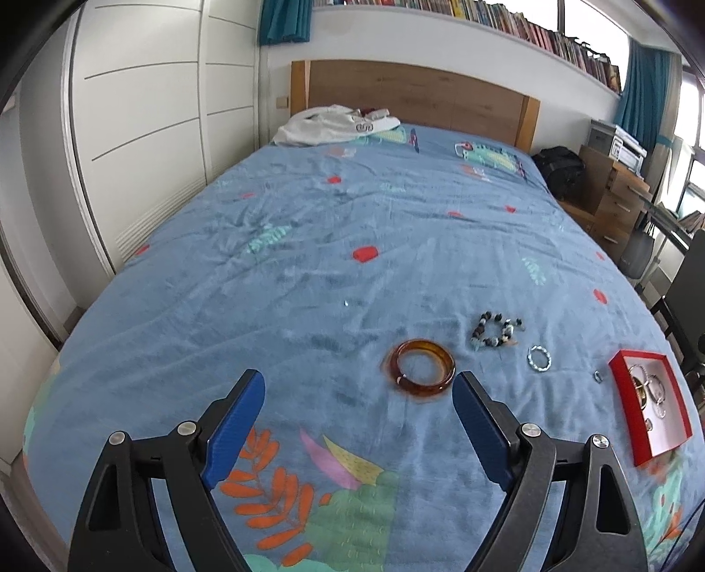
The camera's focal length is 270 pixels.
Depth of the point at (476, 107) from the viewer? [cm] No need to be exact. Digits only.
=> 121
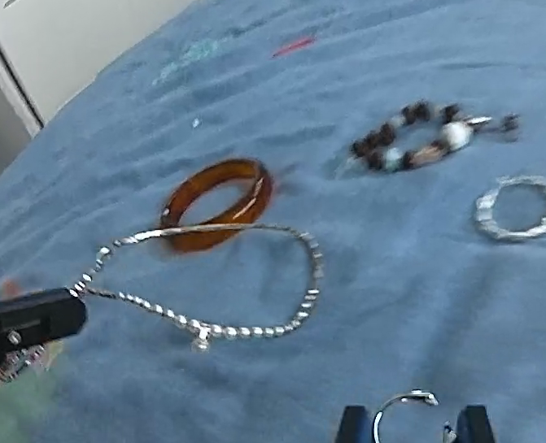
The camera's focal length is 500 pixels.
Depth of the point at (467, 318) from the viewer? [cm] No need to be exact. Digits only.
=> 18
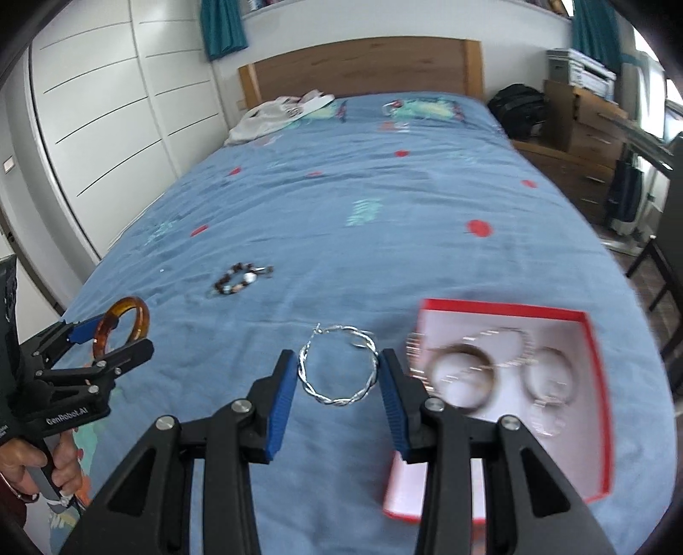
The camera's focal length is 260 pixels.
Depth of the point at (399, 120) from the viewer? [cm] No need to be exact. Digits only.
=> 95
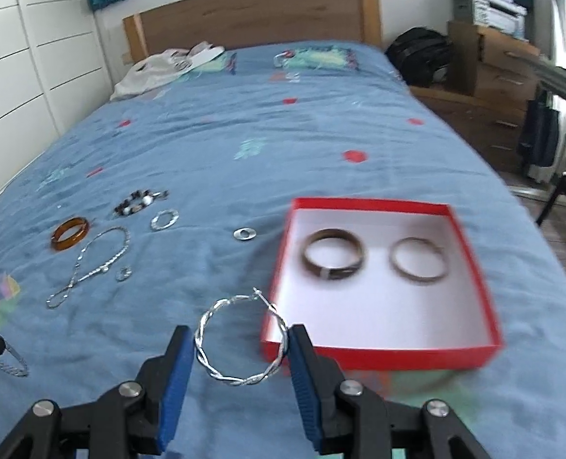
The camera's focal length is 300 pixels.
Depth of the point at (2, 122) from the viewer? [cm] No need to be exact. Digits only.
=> 84
